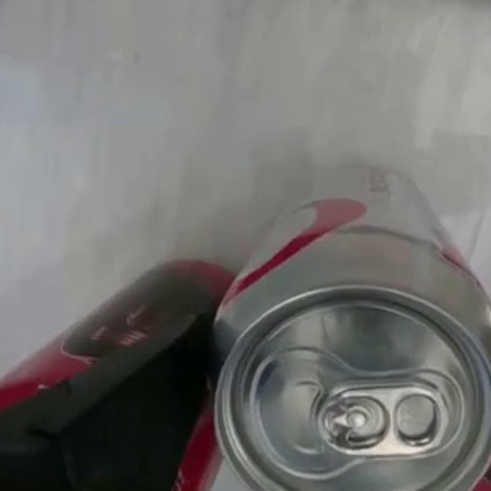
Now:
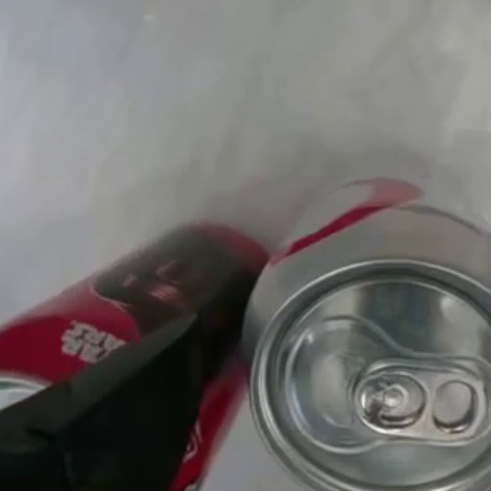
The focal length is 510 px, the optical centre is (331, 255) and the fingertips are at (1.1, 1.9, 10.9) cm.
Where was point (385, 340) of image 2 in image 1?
[340, 365]
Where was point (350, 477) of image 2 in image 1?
out of view
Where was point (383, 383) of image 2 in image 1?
[344, 406]
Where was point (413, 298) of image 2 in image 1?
[364, 321]
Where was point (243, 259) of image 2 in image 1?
[219, 291]
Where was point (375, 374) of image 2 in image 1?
[336, 398]
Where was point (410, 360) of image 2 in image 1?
[367, 380]
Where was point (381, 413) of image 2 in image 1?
[348, 435]
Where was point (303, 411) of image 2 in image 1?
[273, 443]
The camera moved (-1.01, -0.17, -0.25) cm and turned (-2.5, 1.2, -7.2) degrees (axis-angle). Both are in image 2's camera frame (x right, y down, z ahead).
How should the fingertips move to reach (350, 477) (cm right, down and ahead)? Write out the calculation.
Same point in image 1: out of view, so can't triangulate
Estimated depth ≈ 10.4 cm
Right of the camera = (x - centre x) × depth / focal length = (350 - 331) × 10.4 / 510 = 0.4 cm
Down from the camera = (y - centre y) × depth / focal length = (477 - 255) × 10.4 / 510 = 4.5 cm
Offset = (right, down, depth) - fingertips = (0.4, 4.5, 10.4) - (1.1, 1.9, 10.9) = (-0.7, 2.6, -0.5) cm
If I closed now, would that point be between the fingertips? no
